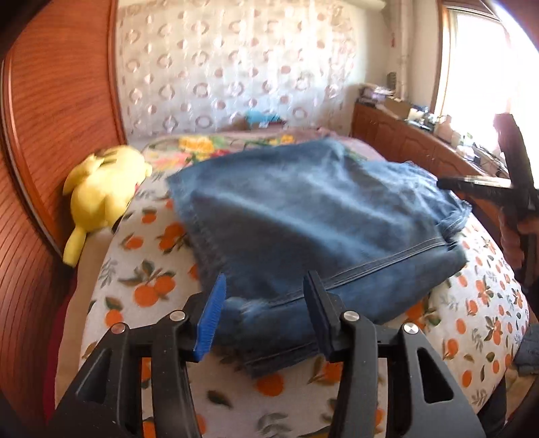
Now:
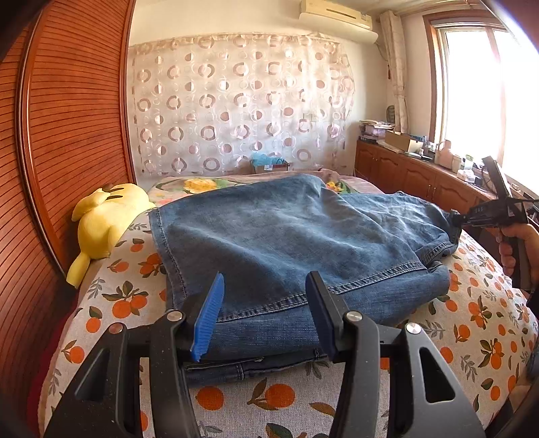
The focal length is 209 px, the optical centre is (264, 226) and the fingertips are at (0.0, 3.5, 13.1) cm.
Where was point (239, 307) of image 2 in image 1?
[292, 287]
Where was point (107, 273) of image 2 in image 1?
[119, 251]
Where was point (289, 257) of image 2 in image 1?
[330, 228]
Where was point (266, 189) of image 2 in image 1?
[293, 153]
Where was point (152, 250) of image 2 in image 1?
[168, 221]
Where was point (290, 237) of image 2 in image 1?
[327, 205]
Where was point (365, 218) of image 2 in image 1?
[389, 189]
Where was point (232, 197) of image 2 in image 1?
[258, 159]
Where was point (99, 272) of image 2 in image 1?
[109, 251]
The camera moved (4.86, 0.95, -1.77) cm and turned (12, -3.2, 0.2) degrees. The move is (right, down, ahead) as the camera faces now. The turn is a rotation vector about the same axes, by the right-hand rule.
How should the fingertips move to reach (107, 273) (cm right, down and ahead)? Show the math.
In image 1: (119, 251)
Lens distortion: too large to triangulate
Depth ≈ 20.1 cm
Right of the camera ≈ -19.7 cm
Down from the camera ≈ 5.9 cm
Offset = (right, down, depth) − fingertips = (-19.7, 5.9, 20.1) − (0.0, 3.5, 13.1) = (-19.7, 2.4, 7.0) cm
Would closing now pinch that exact spot? no
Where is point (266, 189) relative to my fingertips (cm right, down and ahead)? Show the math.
In image 1: (293, 153)
Lens distortion: small
Corrected for the turn = (293, 153) rotated by (-12, 3.2, -0.2) degrees = (303, 199)
Disparity in x = 303 − 266 = 37 px
Pixels from centre = 303 − 264 = 39 px
Depth = (focal length × move right − pixels from centre × move ahead) / disparity = (209 × 4.86 − 39 × (-1.77)) / 37 = (1015.74 − (-69.03)) / 37 = 1084.77 / 37 = 29.3 cm
Right of the camera = (x − centre x) × depth / focal length = (266 − 264) × 29.3 / 209 = 0.3 cm
Down from the camera = (y − centre y) × depth / focal length = (189 − 226) × 29.3 / 209 = -5.2 cm
Offset = (right, down, depth) − fingertips = (0.3, -5.2, 29.3) − (0.0, 3.5, 13.1) = (0.3, -8.7, 16.2) cm
Would closing now pinch that exact spot? no
